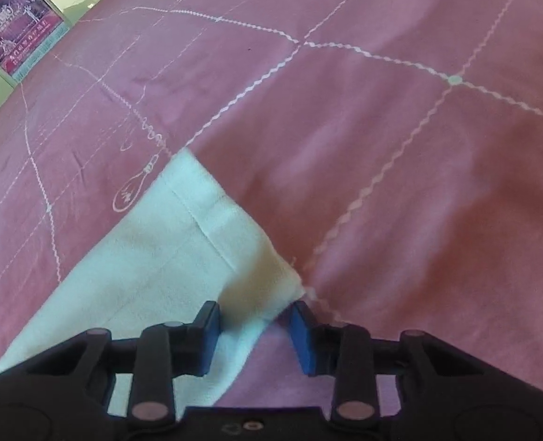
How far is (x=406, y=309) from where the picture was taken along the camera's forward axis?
13.3 cm

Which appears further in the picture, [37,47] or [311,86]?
[37,47]

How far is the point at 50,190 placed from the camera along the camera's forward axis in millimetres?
321

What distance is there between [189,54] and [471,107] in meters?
0.274

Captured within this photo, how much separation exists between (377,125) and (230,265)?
11.2cm

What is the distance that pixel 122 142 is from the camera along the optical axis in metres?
0.292

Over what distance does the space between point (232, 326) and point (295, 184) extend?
0.281 feet

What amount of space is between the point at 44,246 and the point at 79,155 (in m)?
0.104

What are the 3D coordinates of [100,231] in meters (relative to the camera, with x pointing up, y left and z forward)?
(-0.008, 0.131, 0.247)

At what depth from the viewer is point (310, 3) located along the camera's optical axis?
0.290 metres

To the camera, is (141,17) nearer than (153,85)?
No

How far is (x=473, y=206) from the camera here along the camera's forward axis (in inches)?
5.54

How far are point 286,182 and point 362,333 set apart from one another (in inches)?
4.57

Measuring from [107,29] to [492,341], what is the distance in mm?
722

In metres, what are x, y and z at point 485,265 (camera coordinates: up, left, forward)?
(-0.018, -0.090, 0.126)

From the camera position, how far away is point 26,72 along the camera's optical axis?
130.5cm

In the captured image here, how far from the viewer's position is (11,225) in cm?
33.6

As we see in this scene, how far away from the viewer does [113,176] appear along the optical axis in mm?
273

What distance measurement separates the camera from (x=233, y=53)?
0.296m

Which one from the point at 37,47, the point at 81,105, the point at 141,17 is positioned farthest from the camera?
the point at 37,47

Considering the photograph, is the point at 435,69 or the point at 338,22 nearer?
the point at 435,69

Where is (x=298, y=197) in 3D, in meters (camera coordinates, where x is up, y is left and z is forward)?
(0.012, -0.014, 0.186)

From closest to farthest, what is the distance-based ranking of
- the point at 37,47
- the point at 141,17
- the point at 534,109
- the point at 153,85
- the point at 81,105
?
the point at 534,109 → the point at 153,85 → the point at 81,105 → the point at 141,17 → the point at 37,47
